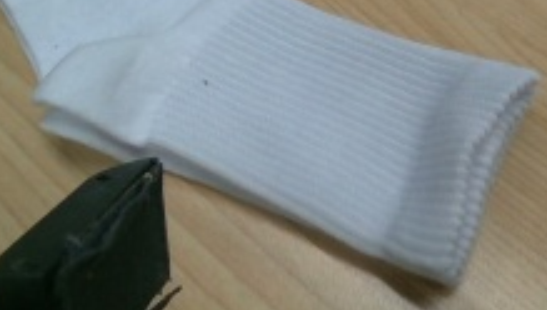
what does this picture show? A white ribbed sock lying on a wood-grain surface, with a dark gripper finger near it.
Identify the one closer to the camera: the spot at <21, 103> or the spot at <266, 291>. The spot at <266, 291>.
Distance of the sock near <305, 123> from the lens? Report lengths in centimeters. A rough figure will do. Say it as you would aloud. Seventeen centimetres.
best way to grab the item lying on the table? Pinch the fabric gently and lift.
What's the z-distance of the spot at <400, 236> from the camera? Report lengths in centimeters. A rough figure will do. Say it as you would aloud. Fourteen centimetres.
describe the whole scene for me A white sock with a ribbed cuff lies flat on a light wood-grain surface. A dark gripper finger pokes in from the lower left, close to the sock. There's a small dark speck on the sock's fabric.
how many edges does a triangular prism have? A triangular prism has nine edges.
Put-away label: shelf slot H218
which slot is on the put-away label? Shelf slot H218
